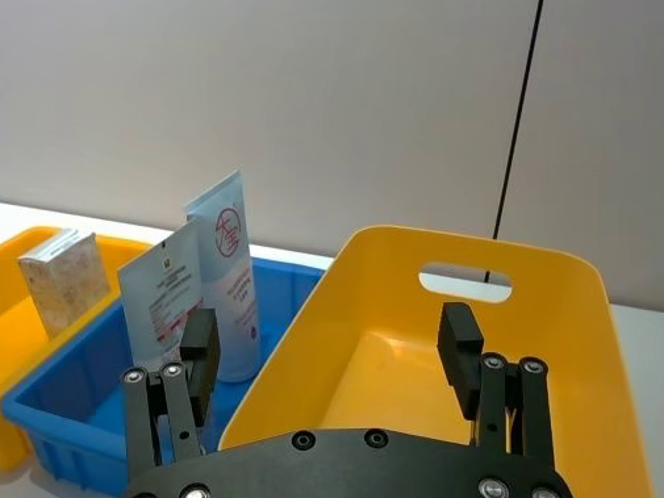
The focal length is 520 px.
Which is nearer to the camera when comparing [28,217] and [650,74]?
[650,74]

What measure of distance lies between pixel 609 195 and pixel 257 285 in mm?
345

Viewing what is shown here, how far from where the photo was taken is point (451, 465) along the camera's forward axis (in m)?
0.109

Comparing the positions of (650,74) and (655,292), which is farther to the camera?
(655,292)

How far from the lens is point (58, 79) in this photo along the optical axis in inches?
25.08

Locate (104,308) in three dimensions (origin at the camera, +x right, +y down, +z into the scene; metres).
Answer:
(-0.190, 0.049, 0.420)

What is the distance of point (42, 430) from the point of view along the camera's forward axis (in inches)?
12.45

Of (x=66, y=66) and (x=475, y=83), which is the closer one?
(x=475, y=83)

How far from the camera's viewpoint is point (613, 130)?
469mm

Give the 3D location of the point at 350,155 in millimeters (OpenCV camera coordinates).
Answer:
(19, -99, 557)

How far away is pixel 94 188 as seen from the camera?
70.0 centimetres

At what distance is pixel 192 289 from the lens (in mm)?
343

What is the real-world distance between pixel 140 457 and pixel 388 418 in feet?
1.059

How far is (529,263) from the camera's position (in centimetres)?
42.2

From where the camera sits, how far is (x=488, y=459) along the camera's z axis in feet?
0.368

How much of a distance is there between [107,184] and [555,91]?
0.552 metres

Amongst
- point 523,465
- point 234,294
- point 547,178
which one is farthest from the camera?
point 547,178

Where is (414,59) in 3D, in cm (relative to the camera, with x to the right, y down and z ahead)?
(7.6, -17.5, 48.8)

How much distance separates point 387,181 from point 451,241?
14.5cm

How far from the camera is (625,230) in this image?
20.13 inches

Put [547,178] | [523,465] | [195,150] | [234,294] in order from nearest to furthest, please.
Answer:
1. [523,465]
2. [234,294]
3. [547,178]
4. [195,150]

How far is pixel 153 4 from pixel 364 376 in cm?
44.7

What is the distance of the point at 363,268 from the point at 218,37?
293 millimetres
